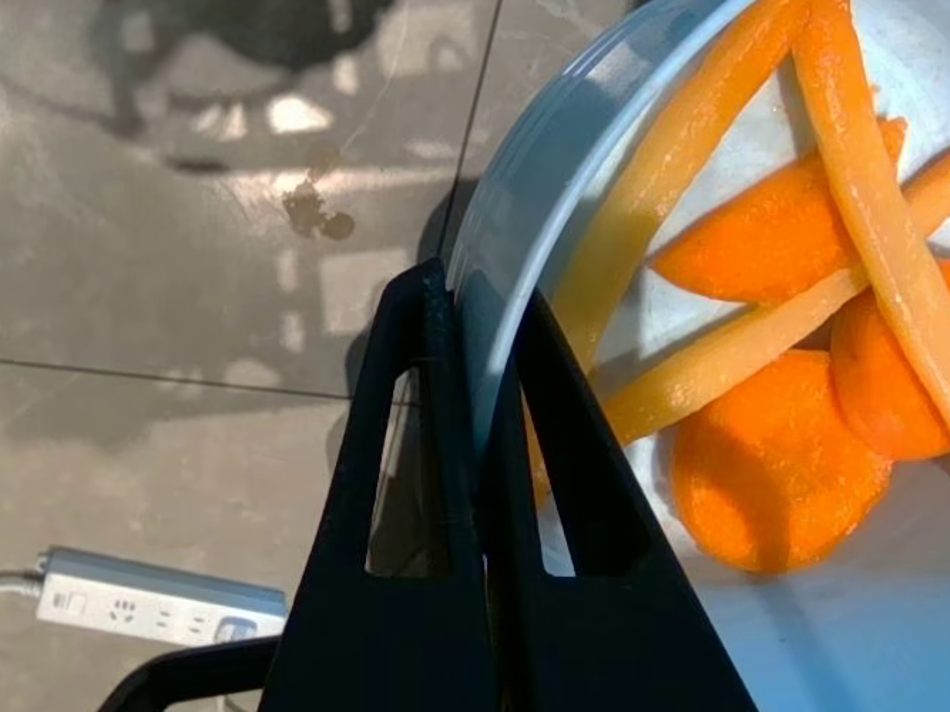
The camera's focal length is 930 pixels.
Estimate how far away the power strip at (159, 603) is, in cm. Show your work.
Actual size ≈ 6.3 cm
Edge pixels: (153, 640), (165, 569)
Apparent size = √((165 - 153)² + (640 - 569)²) = 72 px
Distance from the camera = focal length · actual size / apparent size = 930 · 6.3 / 72 = 81.4 cm
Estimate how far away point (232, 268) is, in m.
0.69
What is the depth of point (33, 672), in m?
0.85
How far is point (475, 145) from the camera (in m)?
0.67
